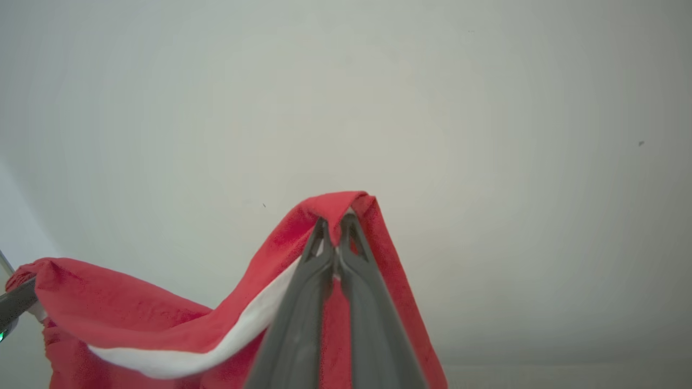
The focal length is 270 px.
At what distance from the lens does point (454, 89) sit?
36.4 cm

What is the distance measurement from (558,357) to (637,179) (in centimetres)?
25.8

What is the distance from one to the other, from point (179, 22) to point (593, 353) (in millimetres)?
751

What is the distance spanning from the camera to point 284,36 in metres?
0.402

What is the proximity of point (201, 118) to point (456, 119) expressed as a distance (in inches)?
16.95

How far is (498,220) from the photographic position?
0.396m

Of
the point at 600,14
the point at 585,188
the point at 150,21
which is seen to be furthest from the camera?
the point at 150,21

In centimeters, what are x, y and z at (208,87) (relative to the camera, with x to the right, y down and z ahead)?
(-23.5, -18.3, 45.9)

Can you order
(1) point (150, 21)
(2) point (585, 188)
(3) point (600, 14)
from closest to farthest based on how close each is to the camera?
(3) point (600, 14) → (2) point (585, 188) → (1) point (150, 21)

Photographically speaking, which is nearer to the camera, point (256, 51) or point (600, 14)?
point (600, 14)

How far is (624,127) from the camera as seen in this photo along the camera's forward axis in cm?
32.4

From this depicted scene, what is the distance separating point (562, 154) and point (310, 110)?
1.207 feet

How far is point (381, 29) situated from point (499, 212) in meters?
0.313

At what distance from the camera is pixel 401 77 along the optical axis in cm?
37.8

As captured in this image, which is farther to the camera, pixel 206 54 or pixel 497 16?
pixel 206 54

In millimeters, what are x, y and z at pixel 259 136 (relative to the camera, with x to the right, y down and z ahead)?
(-147, -99, 465)

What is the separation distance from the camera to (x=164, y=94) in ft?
1.572

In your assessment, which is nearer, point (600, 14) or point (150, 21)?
point (600, 14)

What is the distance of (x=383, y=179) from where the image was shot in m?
0.426

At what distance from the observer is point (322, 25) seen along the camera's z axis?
0.385 meters

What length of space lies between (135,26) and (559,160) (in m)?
0.700

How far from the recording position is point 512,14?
32.0 centimetres

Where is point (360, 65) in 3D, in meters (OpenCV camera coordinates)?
(0.025, -0.187, 0.389)
